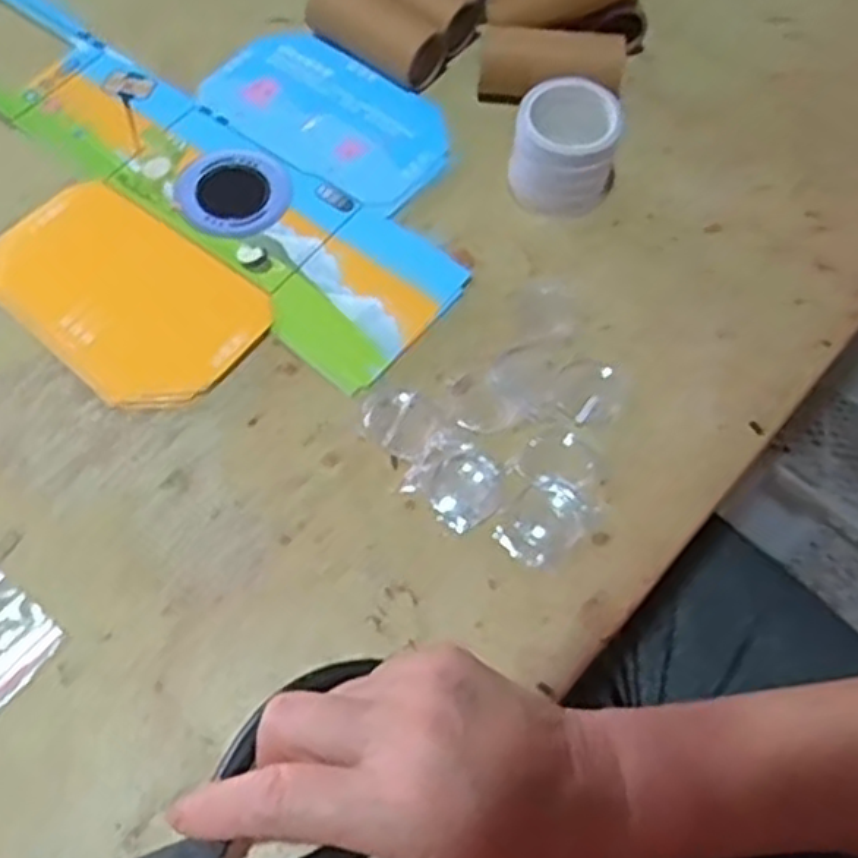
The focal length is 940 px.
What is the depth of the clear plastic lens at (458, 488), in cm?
39.6
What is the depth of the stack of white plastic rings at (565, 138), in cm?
45.0
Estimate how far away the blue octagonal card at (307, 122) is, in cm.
48.8
